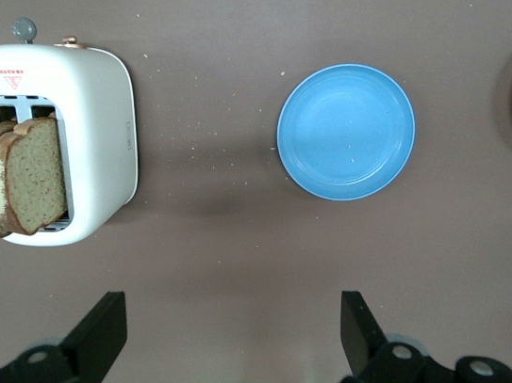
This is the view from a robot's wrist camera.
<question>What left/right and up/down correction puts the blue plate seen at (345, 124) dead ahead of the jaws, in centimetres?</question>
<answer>right: 13.9 cm, then up: 8.3 cm</answer>
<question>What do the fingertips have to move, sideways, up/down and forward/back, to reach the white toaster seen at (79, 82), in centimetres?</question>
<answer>left: 17.7 cm, then up: 12.6 cm, then forward: 22.9 cm</answer>
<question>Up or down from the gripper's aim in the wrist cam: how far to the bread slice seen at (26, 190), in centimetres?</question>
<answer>up: 1.8 cm</answer>
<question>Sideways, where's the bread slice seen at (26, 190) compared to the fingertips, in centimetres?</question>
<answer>left: 21.1 cm</answer>
